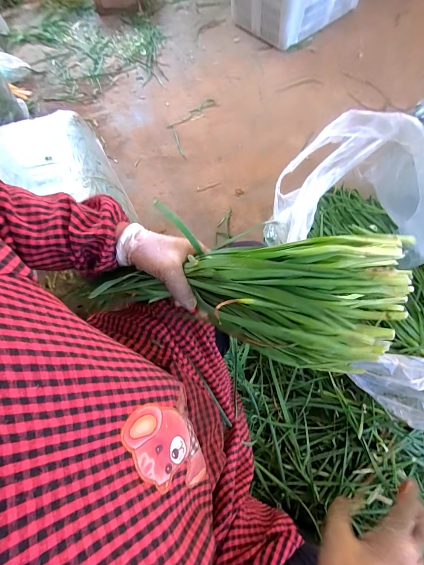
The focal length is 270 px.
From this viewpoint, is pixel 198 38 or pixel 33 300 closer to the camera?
pixel 33 300

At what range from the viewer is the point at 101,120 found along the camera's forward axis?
4.228ft

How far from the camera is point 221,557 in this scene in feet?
1.033

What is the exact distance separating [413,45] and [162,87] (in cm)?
127.2

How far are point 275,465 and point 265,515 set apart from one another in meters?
0.213

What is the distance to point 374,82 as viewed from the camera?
51.62 inches

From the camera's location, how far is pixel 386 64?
1.373 meters

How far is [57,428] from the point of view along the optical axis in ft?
0.606

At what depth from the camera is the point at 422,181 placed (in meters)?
0.518

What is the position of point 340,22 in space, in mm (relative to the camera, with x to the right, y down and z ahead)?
(643, -1259, 1433)

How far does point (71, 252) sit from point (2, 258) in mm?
93

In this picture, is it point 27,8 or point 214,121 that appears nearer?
point 214,121

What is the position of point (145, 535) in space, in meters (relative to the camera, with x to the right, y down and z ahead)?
(-0.047, 0.184, 0.184)

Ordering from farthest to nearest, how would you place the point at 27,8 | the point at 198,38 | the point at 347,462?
the point at 27,8 → the point at 198,38 → the point at 347,462

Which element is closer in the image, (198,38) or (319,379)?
(319,379)

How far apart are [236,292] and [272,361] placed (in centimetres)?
47.1

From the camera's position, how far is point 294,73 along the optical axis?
1.290 meters

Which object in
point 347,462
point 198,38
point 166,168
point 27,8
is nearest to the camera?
point 347,462

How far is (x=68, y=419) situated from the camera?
0.193m

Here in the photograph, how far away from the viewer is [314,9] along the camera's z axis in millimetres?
1312

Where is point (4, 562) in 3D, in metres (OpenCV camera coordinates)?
(-0.100, 0.138, 0.128)

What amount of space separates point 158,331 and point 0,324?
0.237 metres

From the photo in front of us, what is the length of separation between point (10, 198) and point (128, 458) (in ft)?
0.996
